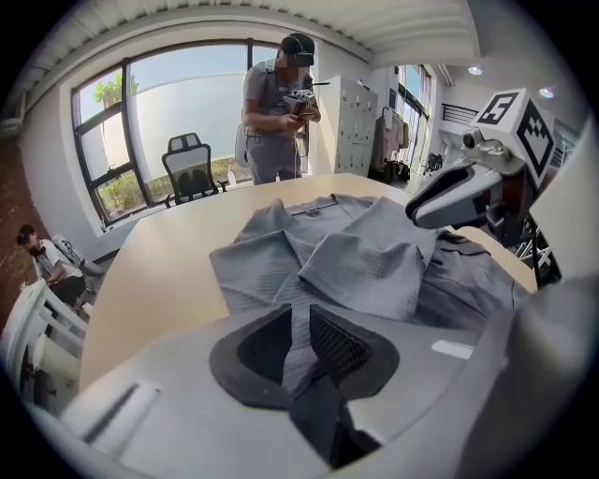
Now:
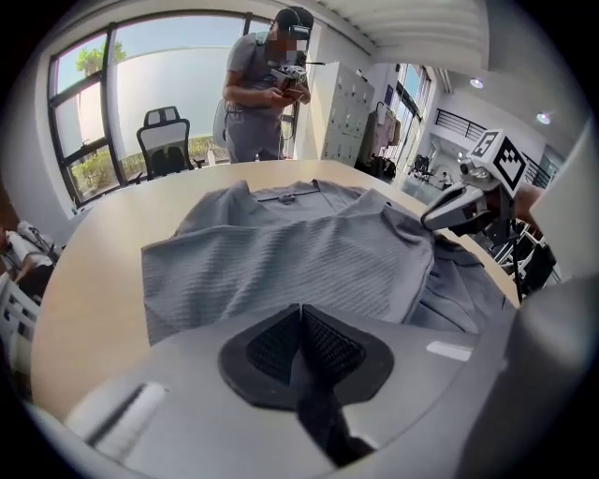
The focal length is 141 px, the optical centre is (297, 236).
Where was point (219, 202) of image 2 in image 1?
[267, 217]
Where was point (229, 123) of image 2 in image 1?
[251, 147]
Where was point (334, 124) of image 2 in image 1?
[344, 136]
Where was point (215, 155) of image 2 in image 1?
[235, 175]
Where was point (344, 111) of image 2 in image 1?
[352, 122]
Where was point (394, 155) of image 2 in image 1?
[406, 157]
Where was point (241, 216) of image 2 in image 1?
[282, 228]
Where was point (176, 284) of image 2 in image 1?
[245, 273]
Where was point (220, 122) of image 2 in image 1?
[241, 145]
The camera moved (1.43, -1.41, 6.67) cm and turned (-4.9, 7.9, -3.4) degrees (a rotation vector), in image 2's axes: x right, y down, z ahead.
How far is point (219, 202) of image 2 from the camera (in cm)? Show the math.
Match in image 1: (267, 217)
Lens distortion: too large to triangulate
Depth ≈ 16.1 cm
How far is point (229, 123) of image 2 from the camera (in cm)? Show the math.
Match in image 1: (251, 147)
Lens distortion: too large to triangulate
Depth ≈ 68.7 cm
